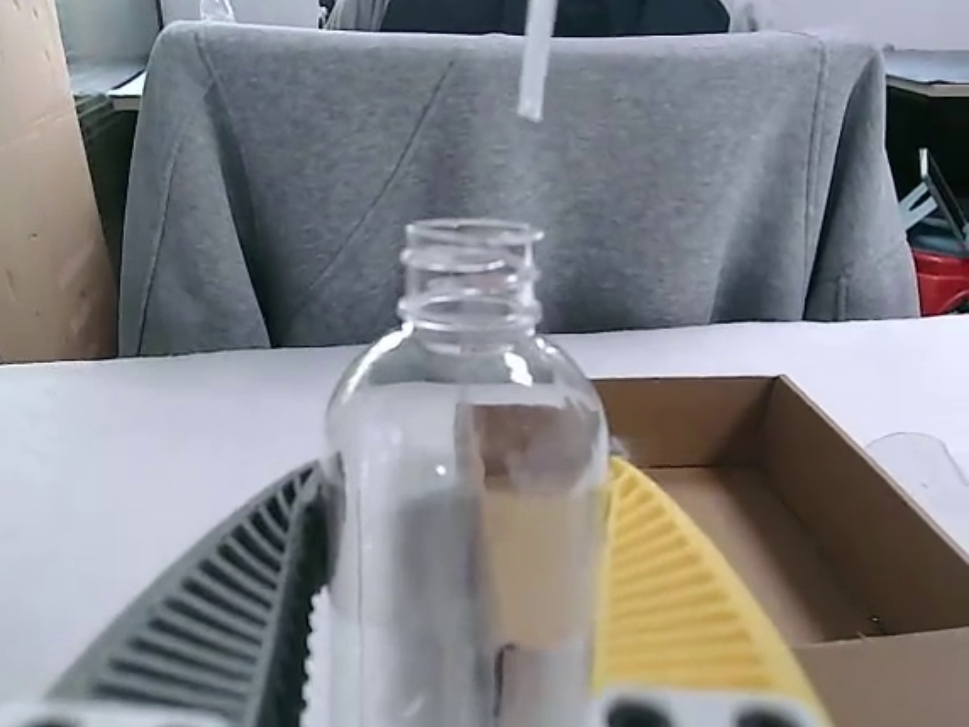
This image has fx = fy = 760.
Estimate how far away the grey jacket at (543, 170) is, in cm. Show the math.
Physical span ≈ 50.2 cm
Opposite edges: (130, 191), (884, 153)
Span in the image = √((884 − 130)² + (191 − 153)²) = 755 px
Depth = focal length × physical span / span in the image = 760 × 50.2 / 755 = 50.5 cm
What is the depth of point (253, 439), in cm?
39.7
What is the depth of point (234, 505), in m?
0.347
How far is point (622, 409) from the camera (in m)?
0.366
